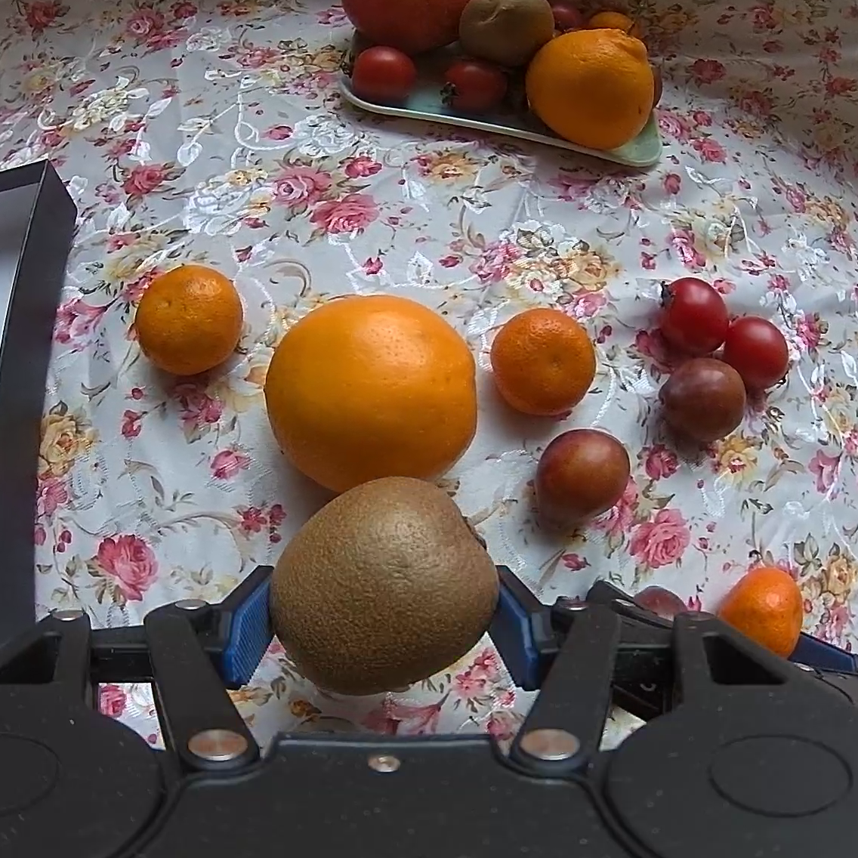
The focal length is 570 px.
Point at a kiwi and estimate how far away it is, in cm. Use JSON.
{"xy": [385, 586], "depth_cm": 11.0}
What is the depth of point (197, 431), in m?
0.212
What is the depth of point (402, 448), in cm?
16.4
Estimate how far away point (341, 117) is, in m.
0.265
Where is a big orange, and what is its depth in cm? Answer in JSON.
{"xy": [370, 391], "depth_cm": 15.8}
